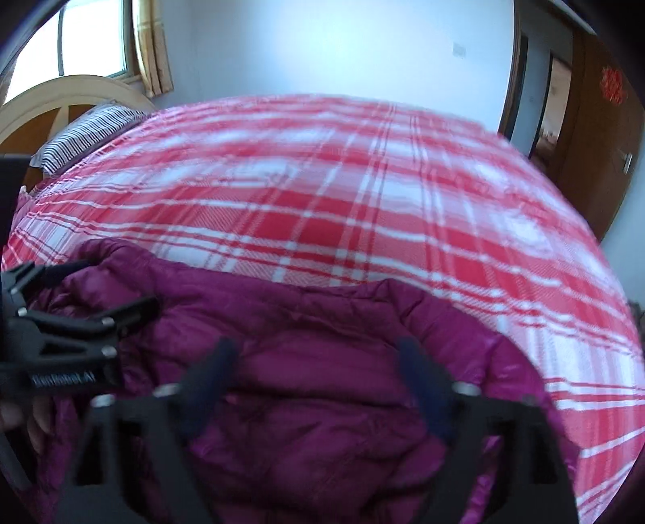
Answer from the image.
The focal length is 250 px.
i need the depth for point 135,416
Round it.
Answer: 5 cm
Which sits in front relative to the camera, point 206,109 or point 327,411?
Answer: point 327,411
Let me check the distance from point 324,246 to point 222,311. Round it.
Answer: 9 cm
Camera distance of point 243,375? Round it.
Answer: 11 cm
